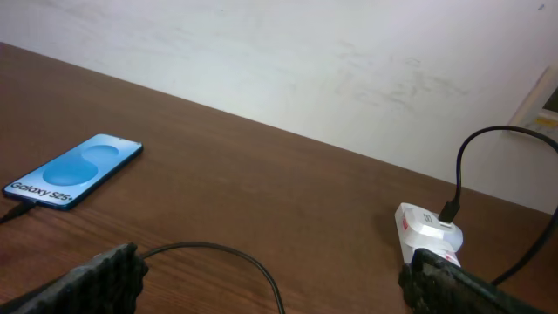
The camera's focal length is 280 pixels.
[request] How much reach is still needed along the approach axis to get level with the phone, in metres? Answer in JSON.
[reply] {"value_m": 0.209}
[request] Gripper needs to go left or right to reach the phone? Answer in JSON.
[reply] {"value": "left"}
